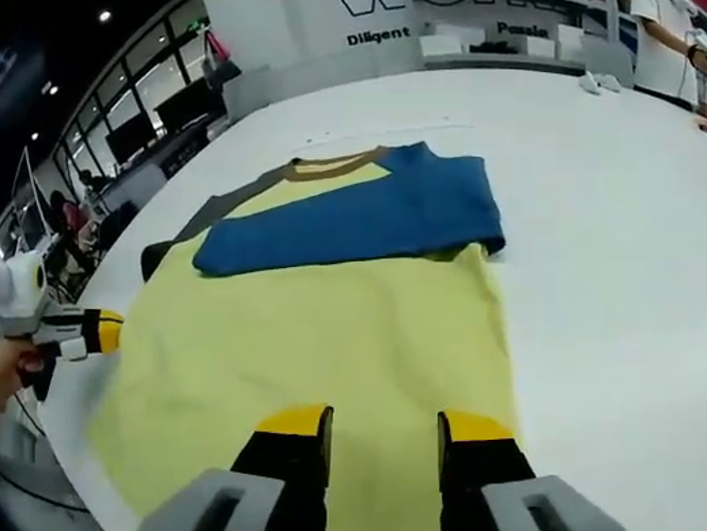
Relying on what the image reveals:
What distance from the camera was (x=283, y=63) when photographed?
196.0 centimetres

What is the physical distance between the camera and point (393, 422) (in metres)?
0.128

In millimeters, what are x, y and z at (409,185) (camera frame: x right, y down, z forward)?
(52, -75, 258)

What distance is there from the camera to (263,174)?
1.295 ft

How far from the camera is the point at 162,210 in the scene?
487mm

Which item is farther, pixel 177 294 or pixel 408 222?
pixel 177 294

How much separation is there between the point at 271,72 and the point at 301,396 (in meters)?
2.413

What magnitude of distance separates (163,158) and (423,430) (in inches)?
90.93

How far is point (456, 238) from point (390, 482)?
155 mm

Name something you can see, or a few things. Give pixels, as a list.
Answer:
- table (635, 238)

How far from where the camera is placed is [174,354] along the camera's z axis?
20.0 cm

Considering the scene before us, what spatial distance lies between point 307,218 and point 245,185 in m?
0.186

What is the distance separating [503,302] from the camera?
158mm

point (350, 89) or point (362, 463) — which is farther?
point (350, 89)

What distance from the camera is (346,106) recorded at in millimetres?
590

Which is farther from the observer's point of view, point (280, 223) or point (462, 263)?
point (280, 223)

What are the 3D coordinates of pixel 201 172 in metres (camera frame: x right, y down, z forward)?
(-0.350, -0.215, 0.567)

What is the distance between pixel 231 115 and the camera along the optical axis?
2.032 metres
